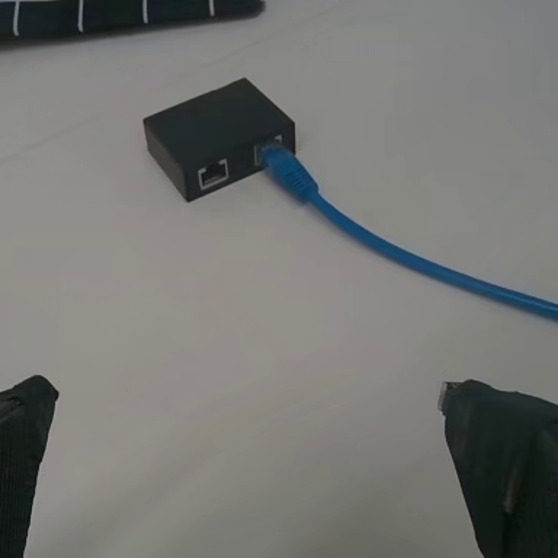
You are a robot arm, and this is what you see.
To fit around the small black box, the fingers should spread 2.2 inches.
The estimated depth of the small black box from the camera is 9.6 inches.
